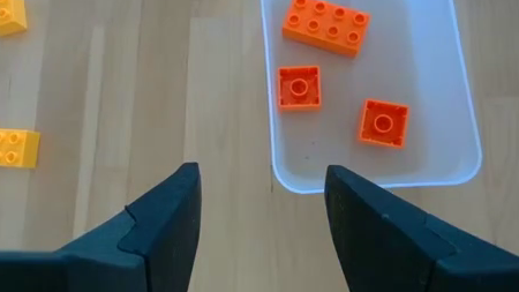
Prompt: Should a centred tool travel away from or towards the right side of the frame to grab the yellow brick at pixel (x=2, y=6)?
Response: Away from.

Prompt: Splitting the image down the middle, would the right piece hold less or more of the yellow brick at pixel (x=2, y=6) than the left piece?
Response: Less.

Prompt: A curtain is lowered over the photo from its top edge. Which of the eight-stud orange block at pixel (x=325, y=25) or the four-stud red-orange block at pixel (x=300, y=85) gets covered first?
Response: The eight-stud orange block.

